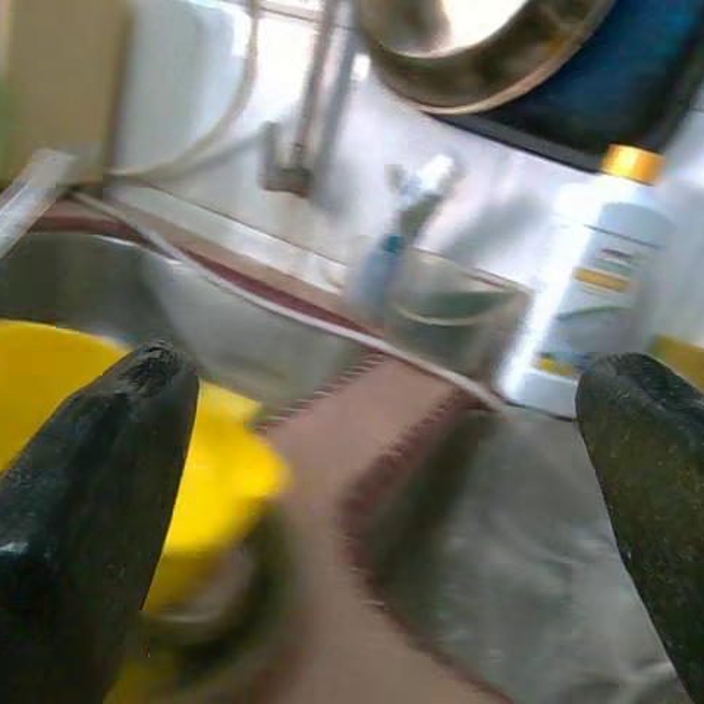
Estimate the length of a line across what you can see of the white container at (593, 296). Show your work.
Actual span ≈ 22.5 cm
Edge pixels: (554, 412), (644, 152)
Span in the image = √((644 - 554)² + (412 - 152)²) = 275 px
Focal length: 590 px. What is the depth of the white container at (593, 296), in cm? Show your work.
Depth = focal length × actual span / span in the image = 590 × 22.5 / 275 = 48.3 cm
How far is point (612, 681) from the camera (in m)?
0.41
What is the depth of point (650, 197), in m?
0.46
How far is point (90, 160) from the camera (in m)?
0.75
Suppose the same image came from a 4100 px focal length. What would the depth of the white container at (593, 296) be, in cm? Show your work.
Depth = focal length × actual span / span in the image = 4100 × 22.5 / 275 = 335.5 cm
